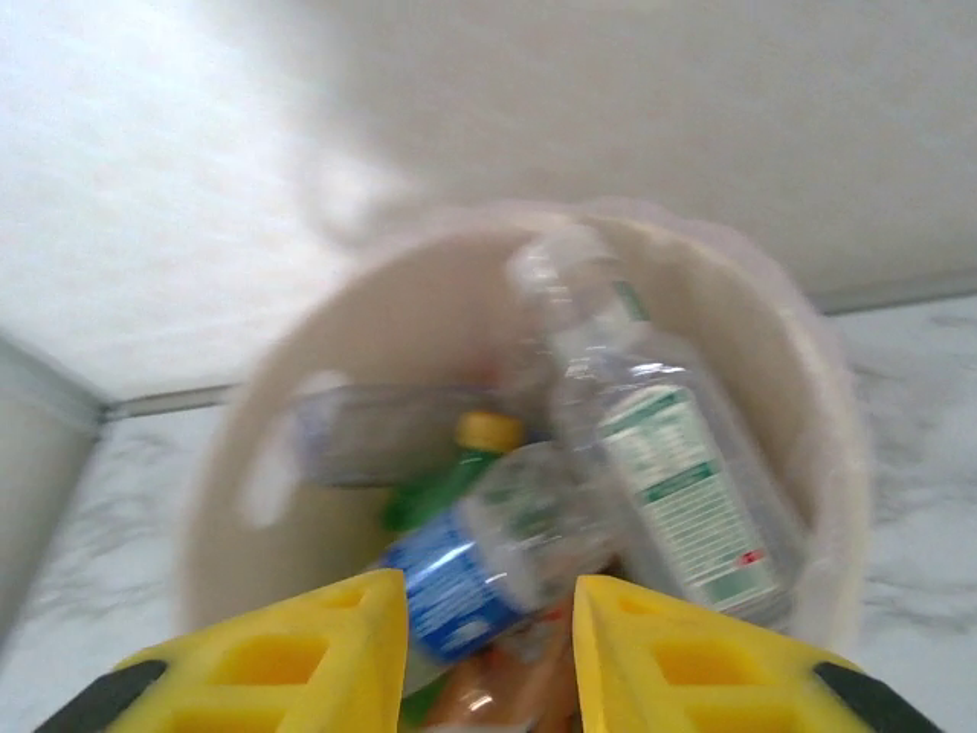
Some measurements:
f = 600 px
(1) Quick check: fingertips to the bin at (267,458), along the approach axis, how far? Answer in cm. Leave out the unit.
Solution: 18.2
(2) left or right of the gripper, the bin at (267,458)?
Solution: left
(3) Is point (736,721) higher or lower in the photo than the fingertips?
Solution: lower
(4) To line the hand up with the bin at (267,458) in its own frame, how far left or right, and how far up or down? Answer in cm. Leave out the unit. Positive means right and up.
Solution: [-11.2, -9.2]
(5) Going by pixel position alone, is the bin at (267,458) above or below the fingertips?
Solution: above
